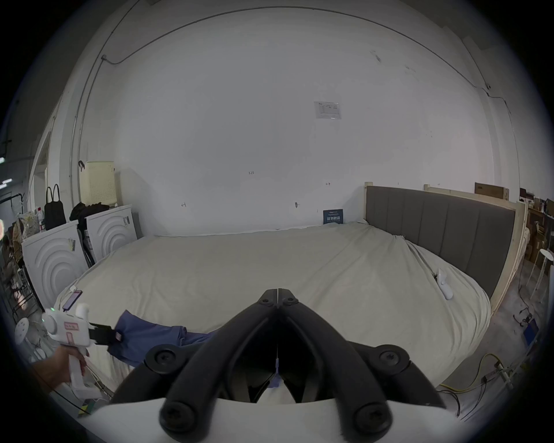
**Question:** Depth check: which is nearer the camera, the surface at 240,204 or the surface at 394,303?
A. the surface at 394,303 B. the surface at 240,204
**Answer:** A.

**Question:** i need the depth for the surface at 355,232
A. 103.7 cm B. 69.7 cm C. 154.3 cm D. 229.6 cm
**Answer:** A.

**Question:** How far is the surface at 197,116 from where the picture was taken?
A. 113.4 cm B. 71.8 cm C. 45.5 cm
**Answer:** A.

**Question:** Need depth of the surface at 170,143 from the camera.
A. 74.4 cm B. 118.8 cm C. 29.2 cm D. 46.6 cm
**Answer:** B.

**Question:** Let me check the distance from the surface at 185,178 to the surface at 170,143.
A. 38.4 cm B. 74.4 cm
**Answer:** A.

